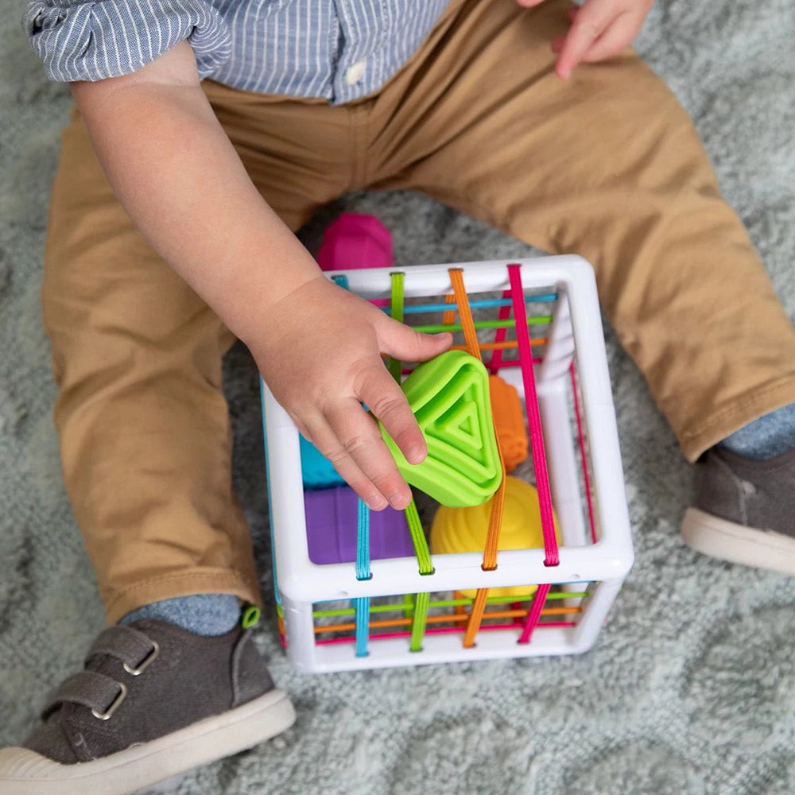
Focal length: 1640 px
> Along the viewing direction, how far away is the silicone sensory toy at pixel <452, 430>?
Around 660 millimetres.
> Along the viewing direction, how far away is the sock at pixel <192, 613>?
Around 756 millimetres.
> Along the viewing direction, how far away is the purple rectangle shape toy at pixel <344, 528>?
Around 737 millimetres.
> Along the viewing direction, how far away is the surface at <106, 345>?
Around 766 millimetres.
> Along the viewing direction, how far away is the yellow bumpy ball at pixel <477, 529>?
Around 718 millimetres.
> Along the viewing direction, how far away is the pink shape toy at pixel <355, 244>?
Around 800 millimetres.
